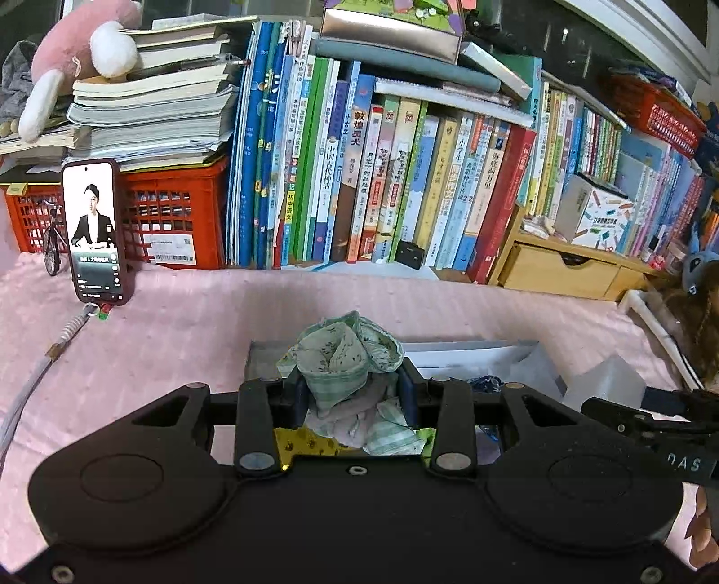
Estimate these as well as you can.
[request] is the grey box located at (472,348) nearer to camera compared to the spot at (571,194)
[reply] yes
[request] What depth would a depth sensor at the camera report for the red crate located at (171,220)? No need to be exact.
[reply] About 33 cm.
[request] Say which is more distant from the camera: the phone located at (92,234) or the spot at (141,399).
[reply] The more distant is the phone located at (92,234).
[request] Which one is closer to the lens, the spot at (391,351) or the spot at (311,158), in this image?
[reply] The spot at (391,351) is nearer the lens.
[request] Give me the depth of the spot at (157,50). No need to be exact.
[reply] Roughly 24 cm from the viewpoint.
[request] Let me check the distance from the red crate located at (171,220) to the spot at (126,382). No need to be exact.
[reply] ~19 cm
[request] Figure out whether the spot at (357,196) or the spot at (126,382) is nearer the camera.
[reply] It's the spot at (126,382).
